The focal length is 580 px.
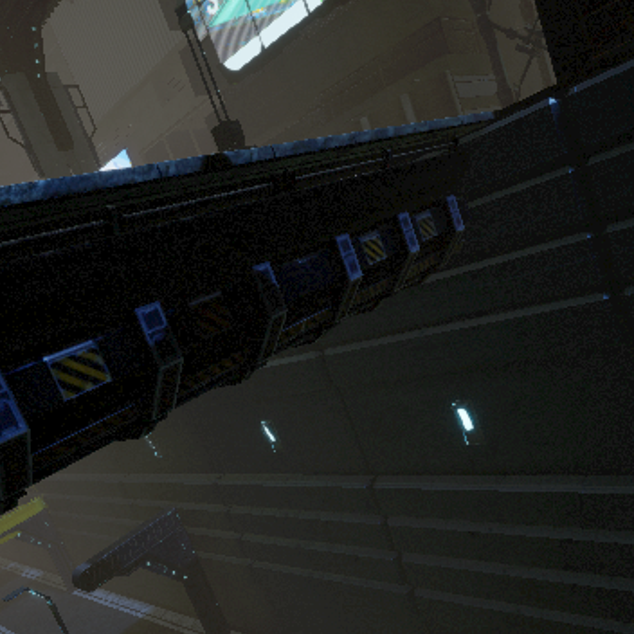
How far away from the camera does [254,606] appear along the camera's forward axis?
18112 mm

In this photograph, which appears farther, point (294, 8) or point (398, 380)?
point (294, 8)

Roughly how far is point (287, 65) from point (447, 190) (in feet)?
55.4

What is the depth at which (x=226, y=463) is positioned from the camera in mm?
16413

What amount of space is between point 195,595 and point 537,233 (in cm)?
1652

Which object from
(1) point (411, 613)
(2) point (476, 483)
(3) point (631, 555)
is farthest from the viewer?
(1) point (411, 613)

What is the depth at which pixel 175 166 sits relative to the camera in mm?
4519

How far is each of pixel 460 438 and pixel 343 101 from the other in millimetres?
17311

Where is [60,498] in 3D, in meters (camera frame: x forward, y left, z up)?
(25.68, 11.60, -8.27)

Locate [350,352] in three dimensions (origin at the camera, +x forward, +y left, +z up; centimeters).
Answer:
(1172, -68, -76)

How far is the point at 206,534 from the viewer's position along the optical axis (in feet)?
59.7

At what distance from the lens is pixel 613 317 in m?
8.31

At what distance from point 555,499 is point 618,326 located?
336cm

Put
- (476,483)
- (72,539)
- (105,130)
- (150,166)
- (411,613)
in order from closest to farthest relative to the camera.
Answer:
(150,166), (476,483), (411,613), (72,539), (105,130)

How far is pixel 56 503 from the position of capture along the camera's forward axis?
2614 cm

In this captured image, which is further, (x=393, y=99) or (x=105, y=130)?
(x=105, y=130)

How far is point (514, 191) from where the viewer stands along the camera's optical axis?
866 centimetres

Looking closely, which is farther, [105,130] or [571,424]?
[105,130]

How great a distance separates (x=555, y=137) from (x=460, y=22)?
1627cm

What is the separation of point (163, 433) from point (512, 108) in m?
14.0

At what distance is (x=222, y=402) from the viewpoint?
1523 cm

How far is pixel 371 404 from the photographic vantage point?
12.1 metres

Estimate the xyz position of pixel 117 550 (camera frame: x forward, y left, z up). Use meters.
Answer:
(17.23, 6.09, -7.19)
